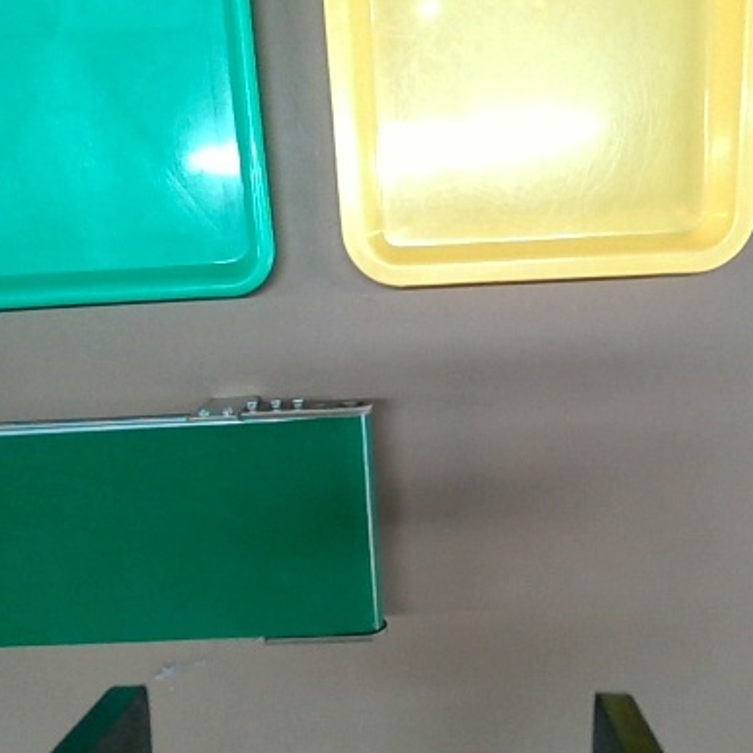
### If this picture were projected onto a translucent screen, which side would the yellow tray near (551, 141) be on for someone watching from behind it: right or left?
Left.

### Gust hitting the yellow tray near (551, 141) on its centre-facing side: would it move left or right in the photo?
Right.

